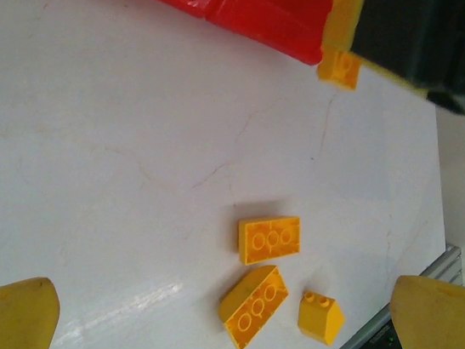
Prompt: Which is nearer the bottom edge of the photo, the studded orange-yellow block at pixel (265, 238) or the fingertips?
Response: the fingertips

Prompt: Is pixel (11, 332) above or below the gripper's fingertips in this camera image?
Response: below

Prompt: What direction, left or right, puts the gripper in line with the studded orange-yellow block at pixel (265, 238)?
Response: right

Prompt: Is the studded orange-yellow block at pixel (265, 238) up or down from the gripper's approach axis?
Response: down

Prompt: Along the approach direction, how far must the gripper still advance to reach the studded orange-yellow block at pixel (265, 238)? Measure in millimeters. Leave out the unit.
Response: 148

